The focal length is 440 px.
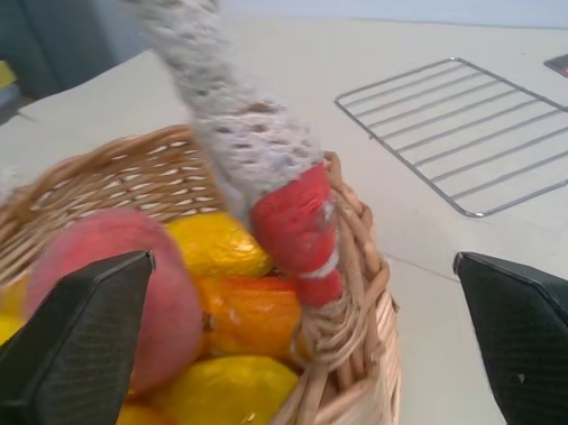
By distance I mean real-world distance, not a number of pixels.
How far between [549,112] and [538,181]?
0.10 metres

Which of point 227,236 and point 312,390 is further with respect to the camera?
point 227,236

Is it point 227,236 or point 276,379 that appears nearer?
point 276,379

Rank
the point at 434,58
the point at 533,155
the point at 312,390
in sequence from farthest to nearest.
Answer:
the point at 434,58
the point at 533,155
the point at 312,390

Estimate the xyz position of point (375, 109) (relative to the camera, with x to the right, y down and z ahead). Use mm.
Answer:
(90, -102, 448)

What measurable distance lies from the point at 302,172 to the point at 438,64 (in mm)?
468

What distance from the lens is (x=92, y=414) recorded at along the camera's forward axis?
67 mm

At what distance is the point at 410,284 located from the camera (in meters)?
0.26

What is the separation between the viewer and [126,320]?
0.279 feet

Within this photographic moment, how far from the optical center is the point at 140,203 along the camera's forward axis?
255 millimetres

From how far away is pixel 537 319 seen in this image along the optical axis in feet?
0.24

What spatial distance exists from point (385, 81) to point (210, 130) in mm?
444

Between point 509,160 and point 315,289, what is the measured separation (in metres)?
0.30

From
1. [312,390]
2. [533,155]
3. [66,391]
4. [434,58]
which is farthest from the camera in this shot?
[434,58]

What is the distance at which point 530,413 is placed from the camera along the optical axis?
74mm

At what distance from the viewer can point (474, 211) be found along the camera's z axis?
30.5 cm

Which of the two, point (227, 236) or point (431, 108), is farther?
point (431, 108)

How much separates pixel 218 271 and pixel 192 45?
0.550 ft

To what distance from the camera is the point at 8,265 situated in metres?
0.21

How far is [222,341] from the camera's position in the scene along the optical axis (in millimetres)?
191

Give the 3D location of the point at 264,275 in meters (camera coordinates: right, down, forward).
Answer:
(-0.011, 0.035, 0.242)

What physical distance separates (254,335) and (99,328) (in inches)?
4.95

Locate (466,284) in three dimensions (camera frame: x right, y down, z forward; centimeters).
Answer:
(4.1, 1.6, 9.9)
